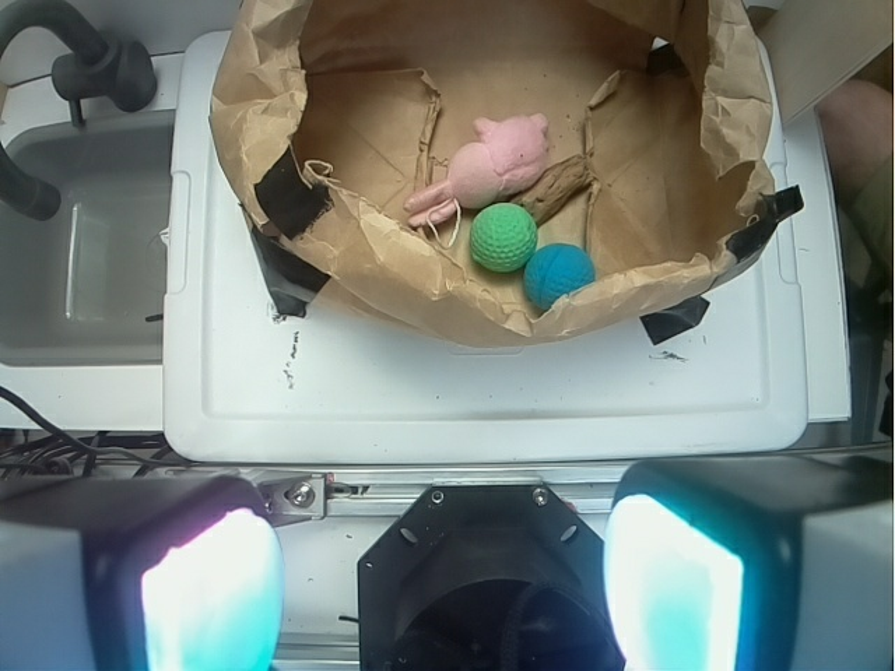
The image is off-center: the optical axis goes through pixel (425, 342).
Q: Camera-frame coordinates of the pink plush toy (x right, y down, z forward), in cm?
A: (4.1, -9.9, 25.9)
